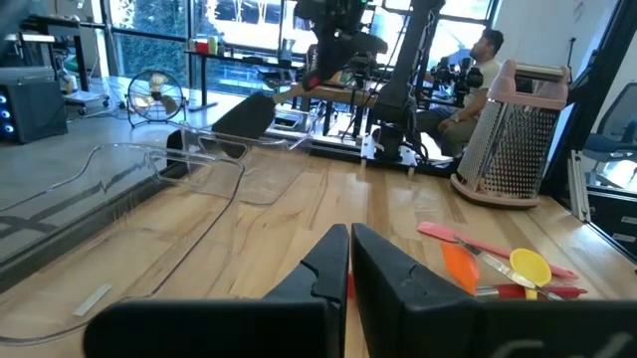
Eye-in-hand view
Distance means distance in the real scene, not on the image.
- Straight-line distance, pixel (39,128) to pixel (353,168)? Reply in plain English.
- It comes to 3779 mm.
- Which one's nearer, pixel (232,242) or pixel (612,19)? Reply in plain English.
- Pretty sure it's pixel (232,242).
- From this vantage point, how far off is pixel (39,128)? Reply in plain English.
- Close to 3144 mm.
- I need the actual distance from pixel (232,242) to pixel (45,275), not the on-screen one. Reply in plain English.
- Approximately 185 mm.
